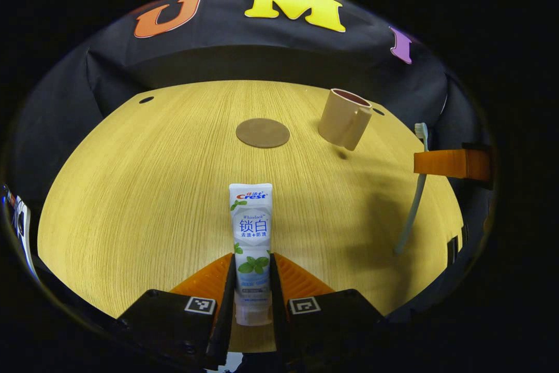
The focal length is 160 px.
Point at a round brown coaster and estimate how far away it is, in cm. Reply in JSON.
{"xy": [262, 132], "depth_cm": 27.5}
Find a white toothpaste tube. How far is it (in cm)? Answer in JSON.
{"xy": [252, 228], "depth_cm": 12.2}
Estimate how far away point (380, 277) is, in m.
0.14
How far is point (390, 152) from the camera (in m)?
0.29
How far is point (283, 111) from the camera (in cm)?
34.1
